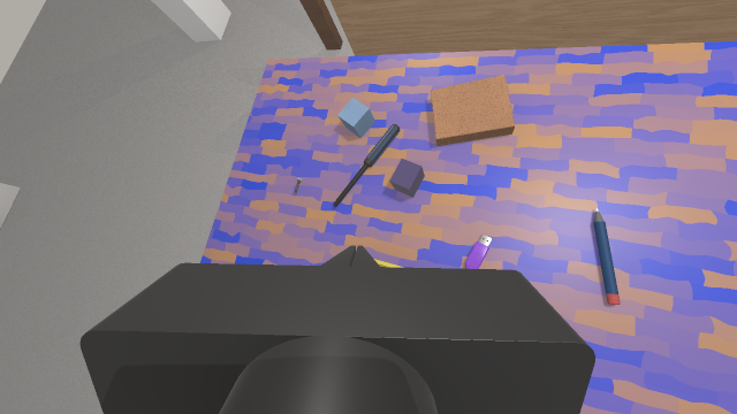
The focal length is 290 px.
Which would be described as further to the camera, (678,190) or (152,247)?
(152,247)

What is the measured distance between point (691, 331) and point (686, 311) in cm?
1.9

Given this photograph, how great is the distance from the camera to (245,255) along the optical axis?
1.514 feet

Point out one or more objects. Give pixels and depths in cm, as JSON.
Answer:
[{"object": "screwdriver", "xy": [371, 159], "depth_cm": 42.5}, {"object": "USB stick", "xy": [478, 253], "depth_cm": 35.5}, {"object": "pen", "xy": [606, 260], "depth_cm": 31.5}, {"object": "box", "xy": [472, 110], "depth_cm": 39.2}, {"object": "block", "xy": [407, 177], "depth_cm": 37.9}]

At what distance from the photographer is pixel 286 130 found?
0.506 meters

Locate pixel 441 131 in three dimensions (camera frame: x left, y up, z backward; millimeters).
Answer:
(-100, 103, -397)

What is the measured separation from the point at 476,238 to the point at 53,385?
2.601m

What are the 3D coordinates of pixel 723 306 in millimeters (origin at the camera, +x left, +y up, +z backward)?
(-349, -98, -286)

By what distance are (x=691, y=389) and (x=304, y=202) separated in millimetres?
481

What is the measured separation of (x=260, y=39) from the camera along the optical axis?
6.523ft

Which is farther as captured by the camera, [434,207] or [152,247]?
[152,247]

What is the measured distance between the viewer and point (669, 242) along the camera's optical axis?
311 mm

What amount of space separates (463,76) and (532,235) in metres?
0.251

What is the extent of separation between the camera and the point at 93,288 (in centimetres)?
182.2

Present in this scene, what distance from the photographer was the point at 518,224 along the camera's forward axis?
0.359m

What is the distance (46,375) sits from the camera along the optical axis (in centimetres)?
174.4

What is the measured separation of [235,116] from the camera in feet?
6.109
